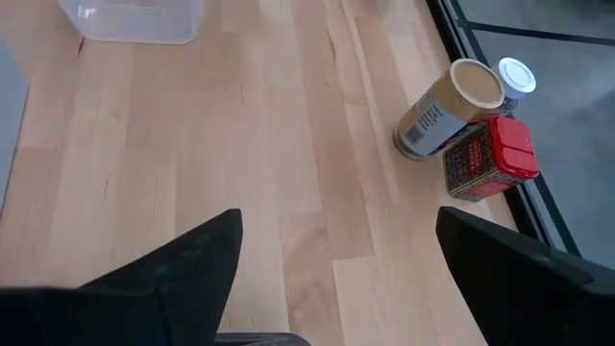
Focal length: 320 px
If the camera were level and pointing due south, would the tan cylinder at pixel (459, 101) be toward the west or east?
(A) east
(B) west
B

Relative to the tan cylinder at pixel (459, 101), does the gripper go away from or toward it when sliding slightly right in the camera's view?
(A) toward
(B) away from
A

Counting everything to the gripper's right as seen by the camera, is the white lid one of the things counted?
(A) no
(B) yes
B

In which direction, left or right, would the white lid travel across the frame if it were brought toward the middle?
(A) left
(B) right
A

